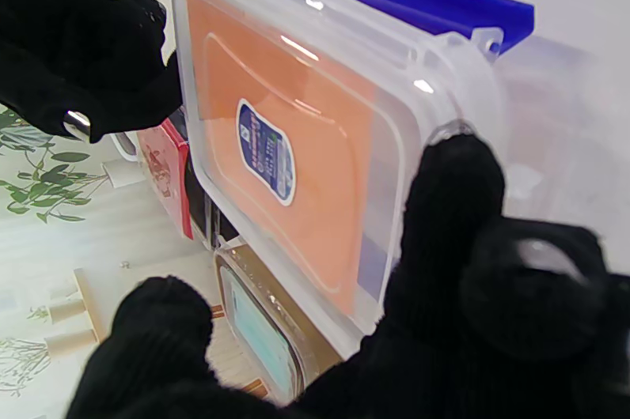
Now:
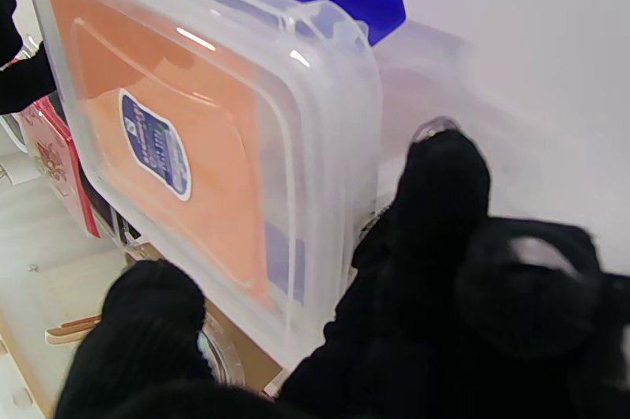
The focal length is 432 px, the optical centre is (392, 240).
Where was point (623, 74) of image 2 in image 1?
out of view
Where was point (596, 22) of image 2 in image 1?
out of view
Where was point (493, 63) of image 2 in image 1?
[627, 76]
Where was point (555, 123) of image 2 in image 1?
out of view
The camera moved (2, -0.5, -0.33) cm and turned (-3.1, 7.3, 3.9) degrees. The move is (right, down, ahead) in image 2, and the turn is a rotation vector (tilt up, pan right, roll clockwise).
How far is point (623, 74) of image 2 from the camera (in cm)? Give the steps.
In image 1: out of view, so can't triangulate
Estimated depth ≈ 13.0 cm
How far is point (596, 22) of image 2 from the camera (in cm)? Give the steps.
In image 1: out of view, so can't triangulate
Estimated depth ≈ 12.9 cm
